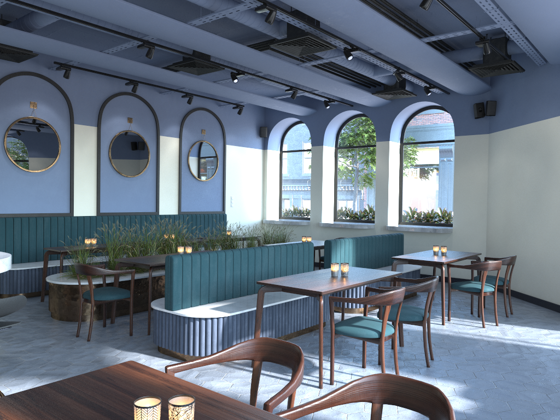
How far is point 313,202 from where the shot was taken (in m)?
10.8

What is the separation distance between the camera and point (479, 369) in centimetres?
429

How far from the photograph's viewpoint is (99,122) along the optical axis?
8358 millimetres

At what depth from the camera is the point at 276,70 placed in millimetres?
7162

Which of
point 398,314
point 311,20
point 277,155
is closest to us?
point 398,314

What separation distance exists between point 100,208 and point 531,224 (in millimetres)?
6984

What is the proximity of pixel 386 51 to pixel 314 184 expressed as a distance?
4.88m

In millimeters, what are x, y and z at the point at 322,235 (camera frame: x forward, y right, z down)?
(10677, 945, 572)

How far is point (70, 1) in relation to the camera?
15.6 ft

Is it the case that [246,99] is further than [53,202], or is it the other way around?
[246,99]

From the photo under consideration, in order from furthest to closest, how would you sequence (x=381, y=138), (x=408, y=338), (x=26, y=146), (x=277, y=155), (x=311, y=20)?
(x=277, y=155), (x=381, y=138), (x=26, y=146), (x=311, y=20), (x=408, y=338)

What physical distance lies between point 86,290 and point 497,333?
4.75 metres

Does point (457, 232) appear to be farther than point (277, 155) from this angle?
No

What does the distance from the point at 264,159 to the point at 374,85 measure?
328 cm

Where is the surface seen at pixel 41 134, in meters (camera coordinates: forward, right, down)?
(7.62, -3.74, -1.19)

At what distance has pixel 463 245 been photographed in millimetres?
8755

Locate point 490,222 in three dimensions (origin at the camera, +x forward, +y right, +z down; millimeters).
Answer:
(8384, 3635, 213)

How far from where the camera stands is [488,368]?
4318 millimetres

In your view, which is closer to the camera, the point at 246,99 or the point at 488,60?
the point at 488,60

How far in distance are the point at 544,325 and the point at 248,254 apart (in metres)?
3.75

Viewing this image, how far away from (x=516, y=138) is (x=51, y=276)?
7.04 meters

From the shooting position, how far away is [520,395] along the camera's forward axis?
12.2ft

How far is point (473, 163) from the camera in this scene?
8628mm
